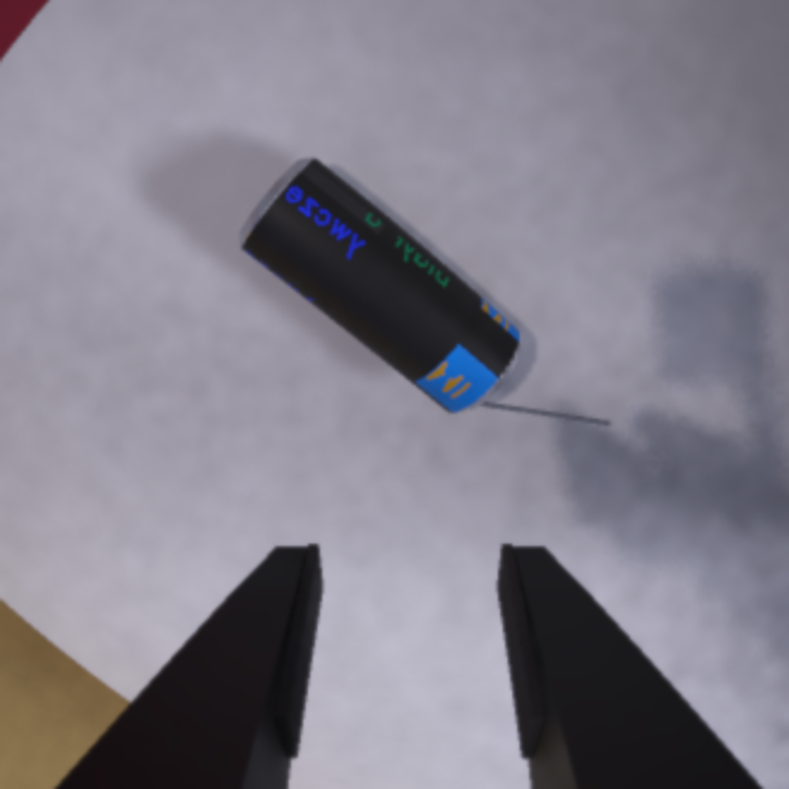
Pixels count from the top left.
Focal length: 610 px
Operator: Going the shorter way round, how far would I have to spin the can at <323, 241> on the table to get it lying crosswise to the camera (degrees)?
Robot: 40 degrees
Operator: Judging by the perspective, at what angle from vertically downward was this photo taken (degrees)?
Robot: 28 degrees
